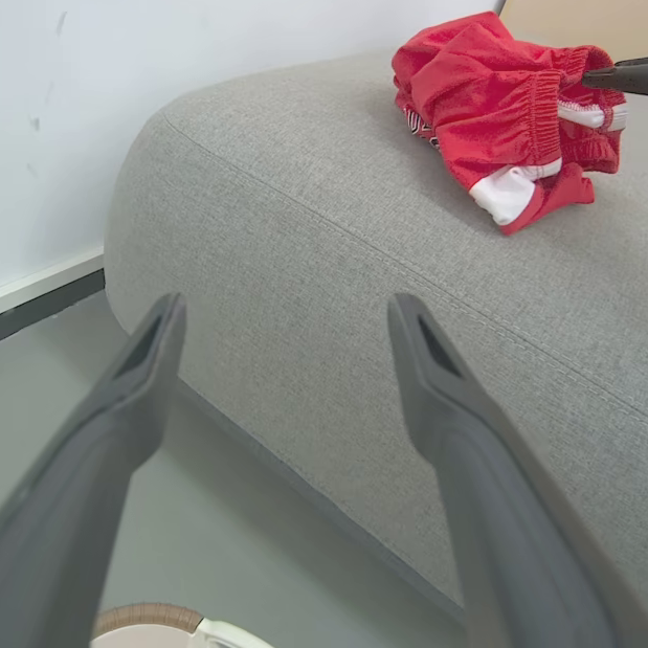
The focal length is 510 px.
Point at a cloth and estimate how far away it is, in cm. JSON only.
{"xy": [496, 99], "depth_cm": 35.1}
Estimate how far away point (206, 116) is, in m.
0.41
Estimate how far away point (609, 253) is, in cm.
35.3
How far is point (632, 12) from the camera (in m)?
1.12
